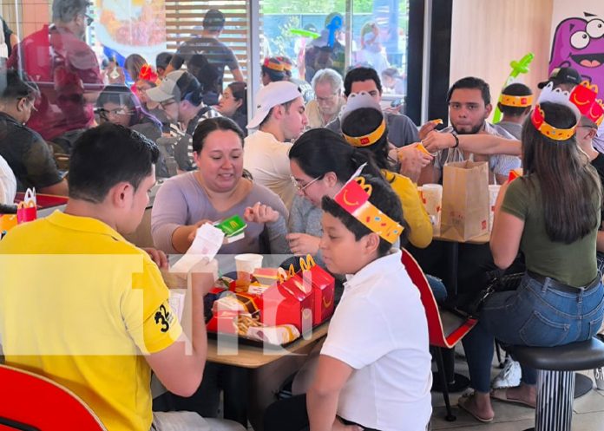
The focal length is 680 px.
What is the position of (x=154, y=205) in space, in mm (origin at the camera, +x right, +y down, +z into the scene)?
(-626, -40, 2871)

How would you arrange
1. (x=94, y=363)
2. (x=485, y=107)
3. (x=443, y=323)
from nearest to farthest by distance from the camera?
(x=94, y=363) < (x=443, y=323) < (x=485, y=107)

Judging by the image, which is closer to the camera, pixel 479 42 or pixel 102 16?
pixel 102 16

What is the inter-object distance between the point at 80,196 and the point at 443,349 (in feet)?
7.55

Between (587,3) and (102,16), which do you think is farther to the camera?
(587,3)

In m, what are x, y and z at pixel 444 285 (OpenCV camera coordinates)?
(0.73, 0.36, 3.46)

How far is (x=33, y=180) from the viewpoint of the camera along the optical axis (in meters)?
3.61

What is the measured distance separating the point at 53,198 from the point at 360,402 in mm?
2332

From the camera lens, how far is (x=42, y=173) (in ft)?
12.0

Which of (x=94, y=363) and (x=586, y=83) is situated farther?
(x=586, y=83)

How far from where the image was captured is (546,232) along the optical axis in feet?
8.55

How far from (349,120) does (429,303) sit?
0.94m

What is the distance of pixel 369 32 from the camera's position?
595 centimetres

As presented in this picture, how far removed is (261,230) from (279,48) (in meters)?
3.08

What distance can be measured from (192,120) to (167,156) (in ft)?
1.27

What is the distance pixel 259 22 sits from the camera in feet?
17.6

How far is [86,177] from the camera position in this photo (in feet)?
5.33

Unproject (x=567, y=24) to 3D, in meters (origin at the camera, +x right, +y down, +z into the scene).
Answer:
(2.22, -1.59, 5.66)

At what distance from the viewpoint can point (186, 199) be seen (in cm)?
283

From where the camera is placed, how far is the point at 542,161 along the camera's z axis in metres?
2.64

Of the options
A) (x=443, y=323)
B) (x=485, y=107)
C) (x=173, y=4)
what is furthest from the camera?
(x=173, y=4)

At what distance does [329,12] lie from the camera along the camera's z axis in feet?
18.8

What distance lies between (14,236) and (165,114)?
10.7 ft
